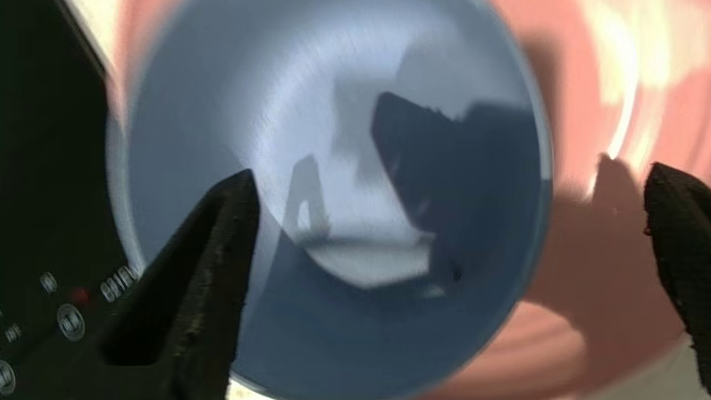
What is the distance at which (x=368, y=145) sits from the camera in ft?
0.549

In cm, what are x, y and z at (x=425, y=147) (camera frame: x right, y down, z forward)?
(2.0, -1.4, 16.0)

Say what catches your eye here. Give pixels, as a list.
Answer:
- matte blue bowl (316, 154)

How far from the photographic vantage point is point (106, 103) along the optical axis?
0.771 feet

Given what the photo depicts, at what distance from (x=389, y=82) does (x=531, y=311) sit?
0.256 ft

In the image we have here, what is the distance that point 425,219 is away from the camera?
0.532 ft

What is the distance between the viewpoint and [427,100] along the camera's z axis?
0.159 m

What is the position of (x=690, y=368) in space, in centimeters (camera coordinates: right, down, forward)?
(9.4, 4.7, 15.4)

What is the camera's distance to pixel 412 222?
16.4 centimetres

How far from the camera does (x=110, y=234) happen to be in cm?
23.1

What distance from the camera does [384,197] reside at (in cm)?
16.7

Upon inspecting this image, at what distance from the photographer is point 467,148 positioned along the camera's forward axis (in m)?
0.155
